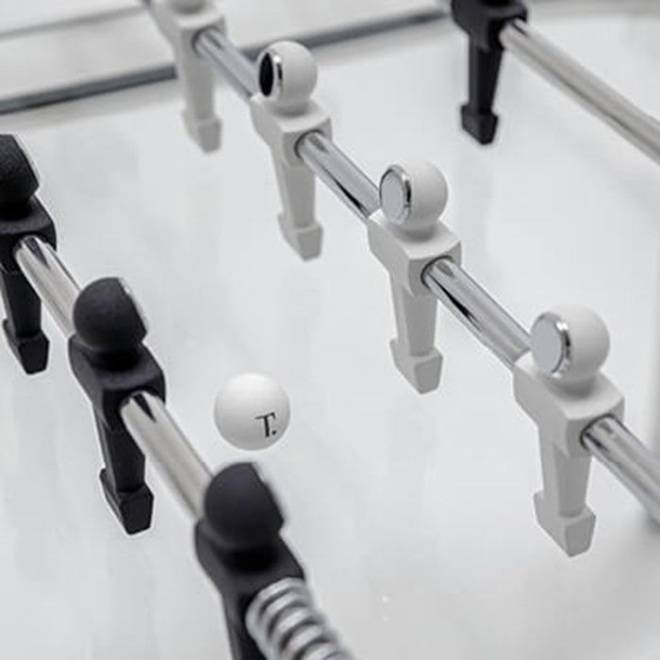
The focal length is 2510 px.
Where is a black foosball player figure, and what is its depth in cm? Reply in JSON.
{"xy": [110, 386], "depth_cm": 107.3}
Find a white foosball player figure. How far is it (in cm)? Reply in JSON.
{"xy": [567, 415], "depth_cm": 106.1}
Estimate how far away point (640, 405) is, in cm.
127.0
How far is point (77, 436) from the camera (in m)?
1.25
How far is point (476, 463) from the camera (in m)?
1.23
